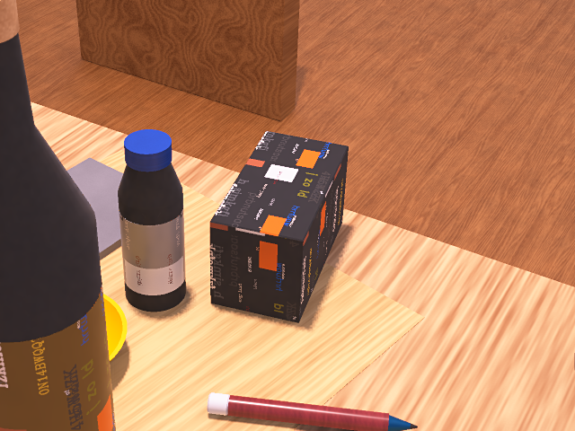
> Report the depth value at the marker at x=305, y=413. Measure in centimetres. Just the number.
61.0
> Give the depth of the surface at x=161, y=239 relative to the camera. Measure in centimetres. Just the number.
66.1
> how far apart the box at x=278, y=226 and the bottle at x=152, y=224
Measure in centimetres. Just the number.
8.1
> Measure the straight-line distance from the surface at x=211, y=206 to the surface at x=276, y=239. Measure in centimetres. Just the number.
15.5
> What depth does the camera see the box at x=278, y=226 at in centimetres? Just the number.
66.1
